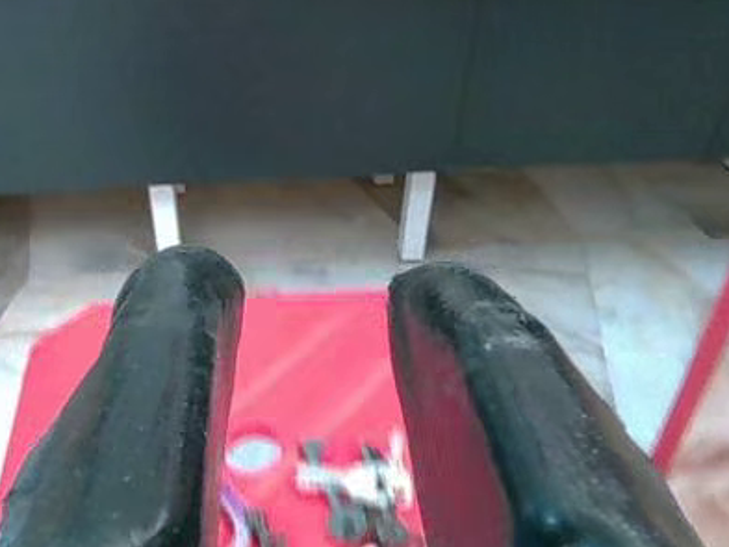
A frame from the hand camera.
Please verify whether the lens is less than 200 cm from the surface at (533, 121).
Yes.

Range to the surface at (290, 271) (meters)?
1.214 m.

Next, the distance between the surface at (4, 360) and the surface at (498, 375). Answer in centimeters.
107.1 cm.

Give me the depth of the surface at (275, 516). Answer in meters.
0.344 m.

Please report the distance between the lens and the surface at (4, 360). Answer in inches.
39.3 in.

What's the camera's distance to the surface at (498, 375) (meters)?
0.070 m.

